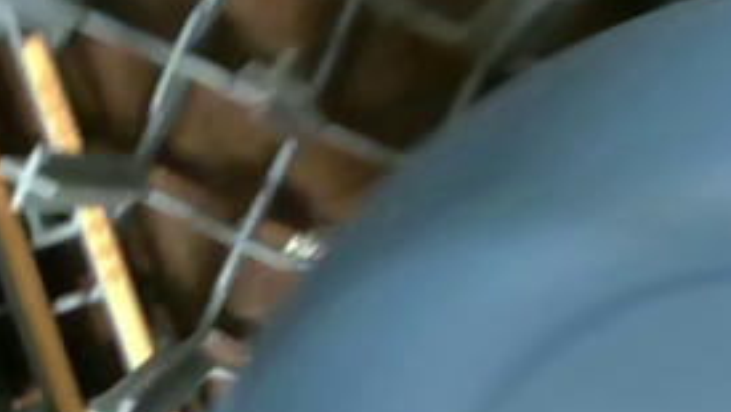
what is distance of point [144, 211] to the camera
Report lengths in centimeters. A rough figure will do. That's 26 cm.
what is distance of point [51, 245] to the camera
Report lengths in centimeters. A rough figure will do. That's 25 cm.
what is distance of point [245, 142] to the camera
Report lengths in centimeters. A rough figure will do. That's 26 cm.
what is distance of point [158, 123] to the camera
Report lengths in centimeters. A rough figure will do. That's 25 cm.
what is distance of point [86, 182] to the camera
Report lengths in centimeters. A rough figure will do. That's 19 cm.
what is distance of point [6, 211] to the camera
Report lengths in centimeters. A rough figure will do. That's 24 cm.
